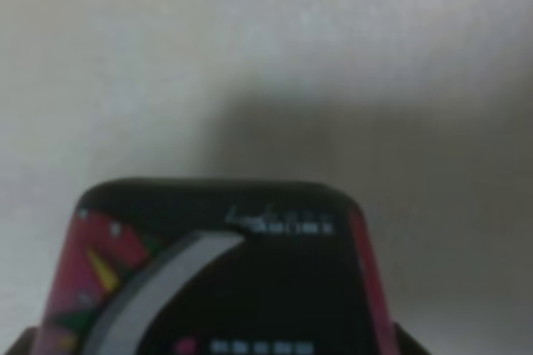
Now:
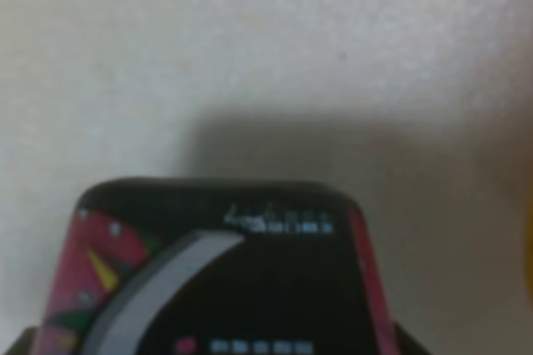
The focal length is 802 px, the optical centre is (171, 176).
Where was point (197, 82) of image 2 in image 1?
out of view
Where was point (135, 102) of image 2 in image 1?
out of view
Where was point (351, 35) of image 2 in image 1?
out of view
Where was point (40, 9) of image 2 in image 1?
out of view
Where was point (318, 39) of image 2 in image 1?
out of view
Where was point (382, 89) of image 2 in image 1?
out of view
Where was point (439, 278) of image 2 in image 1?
out of view
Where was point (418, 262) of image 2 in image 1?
out of view
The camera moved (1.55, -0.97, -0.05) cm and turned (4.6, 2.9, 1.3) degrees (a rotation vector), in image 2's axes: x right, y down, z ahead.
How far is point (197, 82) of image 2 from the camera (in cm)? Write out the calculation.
In image 1: out of view, so can't triangulate
Estimated depth ≈ 14.7 cm
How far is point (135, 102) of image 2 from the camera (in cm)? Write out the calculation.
In image 1: out of view, so can't triangulate
Estimated depth ≈ 14.8 cm
